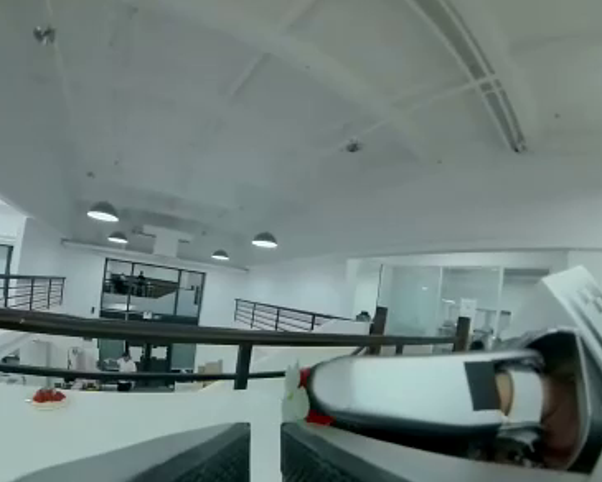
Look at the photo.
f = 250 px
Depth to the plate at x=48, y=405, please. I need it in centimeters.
42.4 centimeters.

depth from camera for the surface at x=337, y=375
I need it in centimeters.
9.4 centimeters.

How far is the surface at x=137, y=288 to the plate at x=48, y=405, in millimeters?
7133 millimeters.

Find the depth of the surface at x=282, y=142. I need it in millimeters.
4154 millimeters.

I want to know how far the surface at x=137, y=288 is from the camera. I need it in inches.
248.1 inches.

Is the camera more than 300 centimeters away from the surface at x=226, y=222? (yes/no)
Yes.

